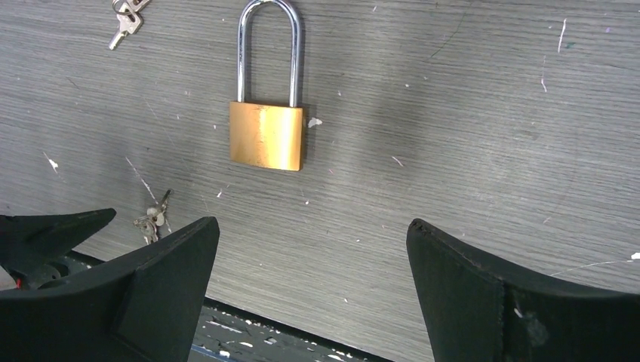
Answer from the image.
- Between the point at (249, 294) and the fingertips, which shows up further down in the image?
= the point at (249, 294)
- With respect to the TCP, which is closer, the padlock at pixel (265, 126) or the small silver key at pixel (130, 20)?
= padlock
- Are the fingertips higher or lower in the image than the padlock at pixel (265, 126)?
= lower
